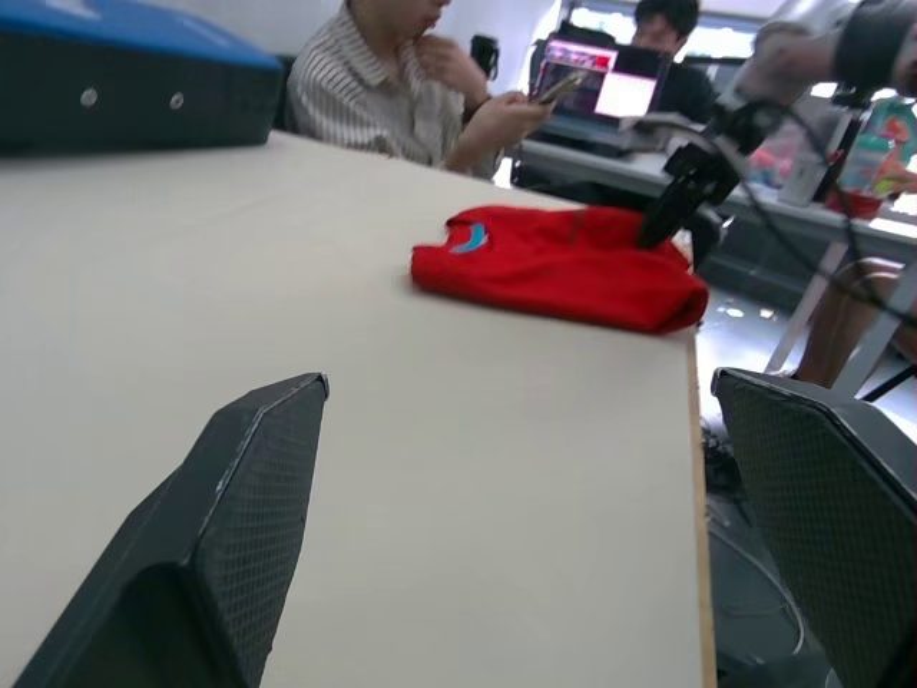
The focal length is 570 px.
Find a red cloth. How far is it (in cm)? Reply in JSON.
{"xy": [568, 264], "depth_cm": 44.9}
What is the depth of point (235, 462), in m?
0.07
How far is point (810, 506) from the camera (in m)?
0.07
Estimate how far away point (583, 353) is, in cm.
36.7
